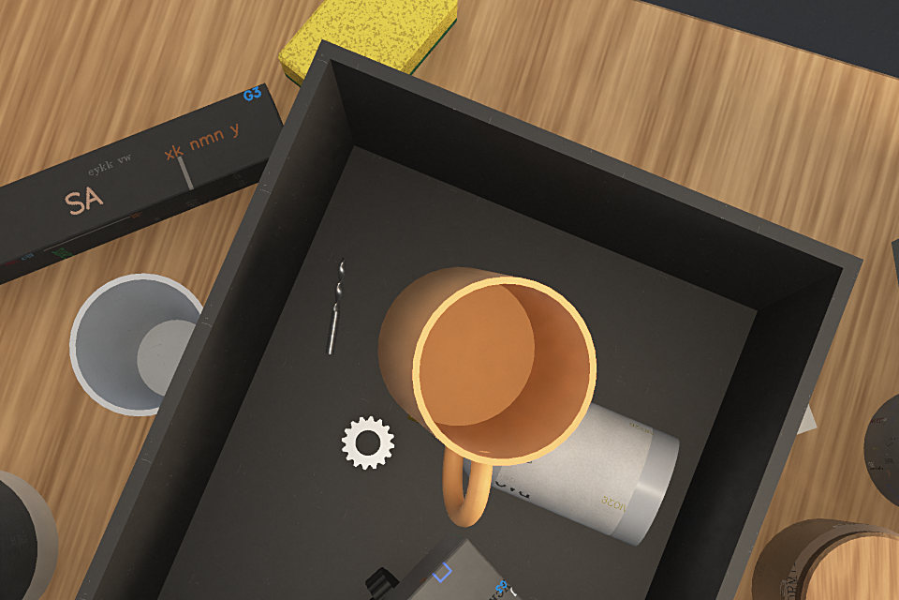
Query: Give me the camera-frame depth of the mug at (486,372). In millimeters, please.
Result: 695 mm.
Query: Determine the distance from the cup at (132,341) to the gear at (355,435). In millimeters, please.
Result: 133 mm.
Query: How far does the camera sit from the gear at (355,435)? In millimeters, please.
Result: 749 mm.
